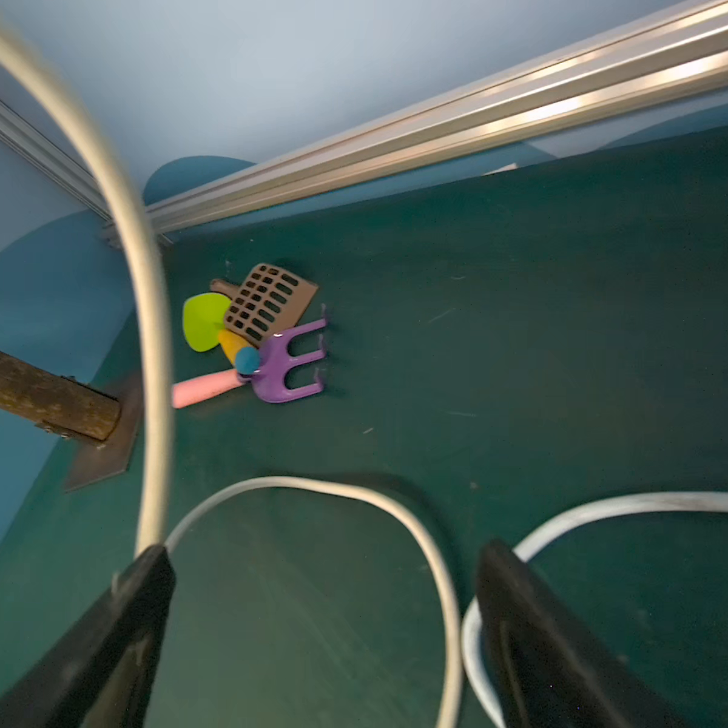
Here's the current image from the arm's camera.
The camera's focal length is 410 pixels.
How far should I advance the hand so its fingertips are level with the brown slotted scoop? (in meters) 0.344
Determine the left-right offset of the brown slotted scoop from the fingertips. (in meters) 0.050 left
